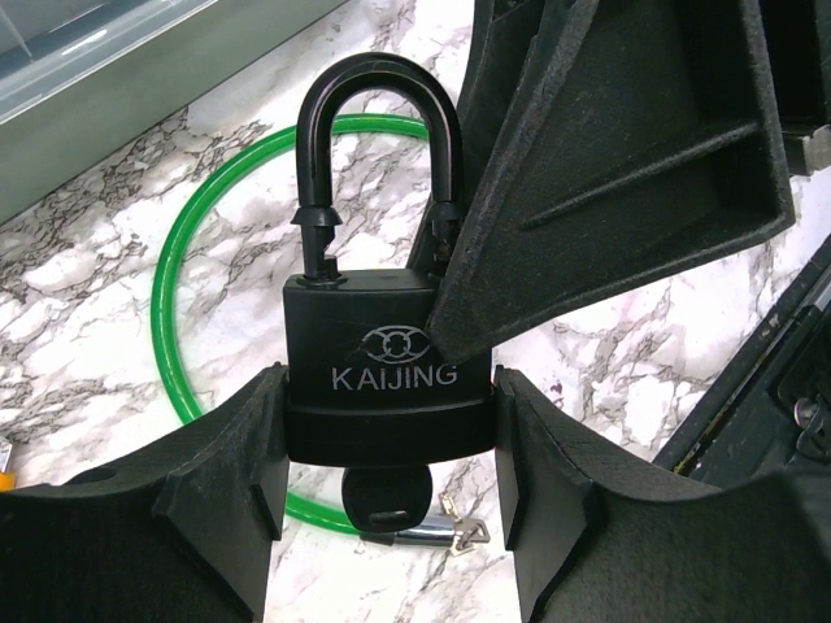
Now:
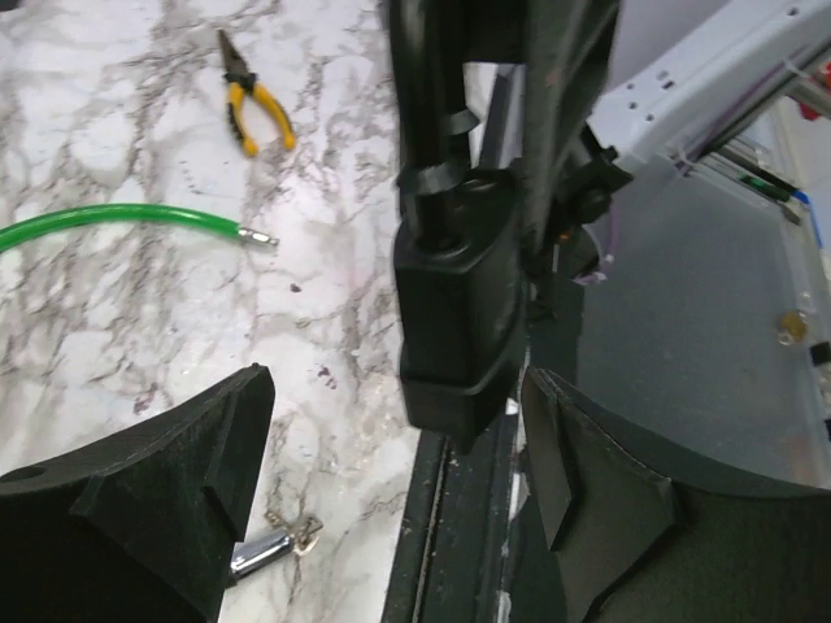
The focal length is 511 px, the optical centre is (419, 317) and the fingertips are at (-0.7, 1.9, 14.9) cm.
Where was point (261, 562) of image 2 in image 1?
[421, 536]
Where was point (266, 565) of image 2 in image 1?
[422, 541]
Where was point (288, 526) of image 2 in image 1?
[457, 520]
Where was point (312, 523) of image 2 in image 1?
[478, 531]
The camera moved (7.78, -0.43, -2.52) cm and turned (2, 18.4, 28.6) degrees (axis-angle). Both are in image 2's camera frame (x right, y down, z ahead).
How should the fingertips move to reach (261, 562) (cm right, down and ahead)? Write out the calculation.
In image 1: (421, 536)
Lens distortion: small
Without the rotation = (421, 536) rotated by (-2, -18.4, -28.6) degrees = (373, 573)
Parallax in x = 373 - 261 = 112 px
Pixels from centre = 373 - 419 = -46 px
Depth = (focal length * move right - pixels from centre * move ahead) / parallax = (511 * 7.78 - (-46) * (-2.52)) / 112 = (3975.58 - 115.92) / 112 = 3859.66 / 112 = 34.5 cm
Right of the camera ≈ -10.8 cm
Down from the camera ≈ 16.7 cm
Offset = (right, down, depth) - fingertips = (-10.8, 16.7, 34.5) - (-0.7, 1.9, 14.9) = (-10.1, 14.8, 19.6) cm
If I closed now, would that point be between the fingertips? no
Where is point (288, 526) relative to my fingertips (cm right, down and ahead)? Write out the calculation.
In image 1: (457, 520)
Lens distortion: small
Without the rotation = (457, 520) rotated by (-2, -18.4, -28.6) degrees = (397, 536)
Parallax in x = 397 - 288 = 109 px
Pixels from centre = 397 - 419 = -22 px
Depth = (focal length * move right - pixels from centre * move ahead) / parallax = (511 * 7.78 - (-22) * (-2.52)) / 109 = (3975.58 - 55.44) / 109 = 3920.14 / 109 = 36.0 cm
Right of the camera = (x - centre x) * depth / focal length = (288 - 419) * 36.0 / 511 = -9.2 cm
Down from the camera = (y - centre y) * depth / focal length = (526 - 317) * 36.0 / 511 = 14.7 cm
Offset = (right, down, depth) - fingertips = (-9.2, 14.7, 36.0) - (-0.7, 1.9, 14.9) = (-8.5, 12.8, 21.1) cm
If I closed now, would that point be between the fingertips? no
